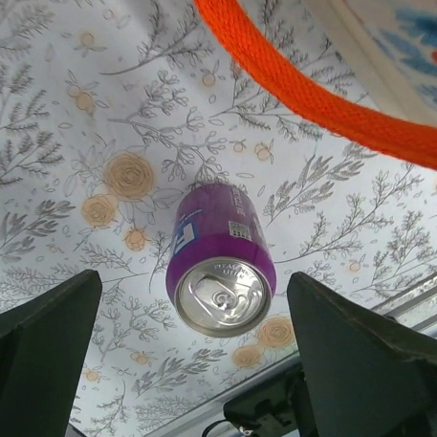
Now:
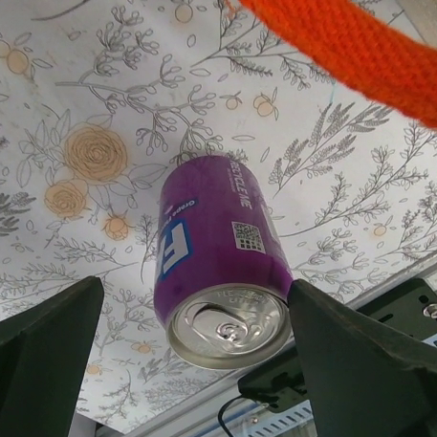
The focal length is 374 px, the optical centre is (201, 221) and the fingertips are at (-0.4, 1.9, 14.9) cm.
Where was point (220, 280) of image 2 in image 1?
[216, 253]
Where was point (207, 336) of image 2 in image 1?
[205, 303]
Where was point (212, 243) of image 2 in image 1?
[212, 231]
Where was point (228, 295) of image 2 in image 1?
[222, 268]
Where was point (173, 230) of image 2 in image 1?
[184, 228]
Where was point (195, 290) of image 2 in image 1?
[198, 261]
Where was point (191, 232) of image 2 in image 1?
[197, 226]
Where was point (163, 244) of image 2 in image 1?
[174, 238]
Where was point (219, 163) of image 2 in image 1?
[224, 188]
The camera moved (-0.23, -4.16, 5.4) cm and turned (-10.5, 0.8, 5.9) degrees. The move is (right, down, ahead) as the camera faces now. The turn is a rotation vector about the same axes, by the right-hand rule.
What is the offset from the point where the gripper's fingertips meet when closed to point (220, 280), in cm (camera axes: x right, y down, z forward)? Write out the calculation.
Match in image 1: (216, 253)
Lens distortion: small
With the camera's turn undone = (216, 253) rotated by (10.5, -0.8, -5.9) degrees = (210, 183)
Shift in y = 183 - 280 = -97 px
Pixels from centre = 183 - 221 = -38 px
Depth = (focal length * move down - pixels from centre * move ahead) / shift = (374 * (-4.16) - (-38) * 5.4) / (-97) = (-1555.84 - (-205.2)) / (-97) = -1350.64 / (-97) = 13.9 cm
Right of the camera = (x - centre x) * depth / focal length = (220 - 201) * 13.9 / 374 = 0.7 cm
Down from the camera = (y - centre y) * depth / focal length = (280 - 221) * 13.9 / 374 = 2.2 cm
From the fingertips = (right, down, depth) - fingertips = (0.7, 2.2, 13.9) - (-0.4, 1.9, 14.9) = (1.1, 0.3, -1.0) cm
Would closing now pinch that exact spot? yes
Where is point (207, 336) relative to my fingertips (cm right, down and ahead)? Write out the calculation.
Match in image 1: (205, 303)
Lens distortion: small
With the camera's turn undone = (205, 303) rotated by (10.5, -0.8, -5.9) degrees = (204, 233)
Shift in y = 233 - 336 = -103 px
Pixels from centre = 233 - 221 = 12 px
Depth = (focal length * move down - pixels from centre * move ahead) / shift = (374 * (-4.16) - 12 * 5.4) / (-103) = (-1555.84 - 64.8) / (-103) = -1620.64 / (-103) = 15.7 cm
Right of the camera = (x - centre x) * depth / focal length = (207 - 201) * 15.7 / 374 = 0.3 cm
Down from the camera = (y - centre y) * depth / focal length = (336 - 221) * 15.7 / 374 = 4.8 cm
From the fingertips = (right, down, depth) - fingertips = (0.3, 4.8, 15.7) - (-0.4, 1.9, 14.9) = (0.7, 2.9, 0.8) cm
Would closing now pinch that exact spot? no
